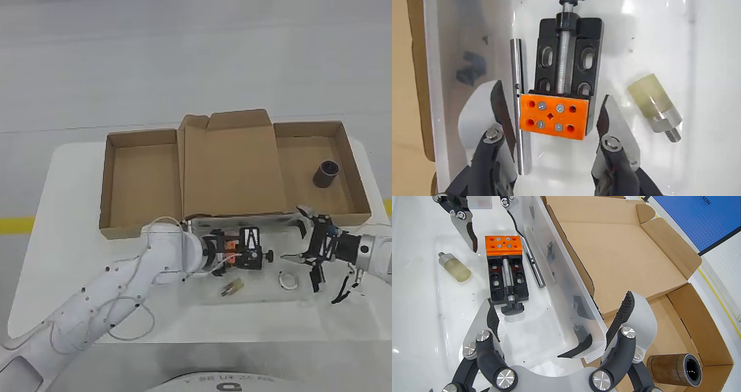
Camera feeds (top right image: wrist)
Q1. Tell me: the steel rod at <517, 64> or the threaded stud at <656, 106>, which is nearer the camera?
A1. threaded stud

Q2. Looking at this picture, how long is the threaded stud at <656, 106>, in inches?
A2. 2.4

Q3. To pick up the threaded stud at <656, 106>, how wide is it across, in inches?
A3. 1.0

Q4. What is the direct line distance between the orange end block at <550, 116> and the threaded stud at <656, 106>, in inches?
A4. 3.4

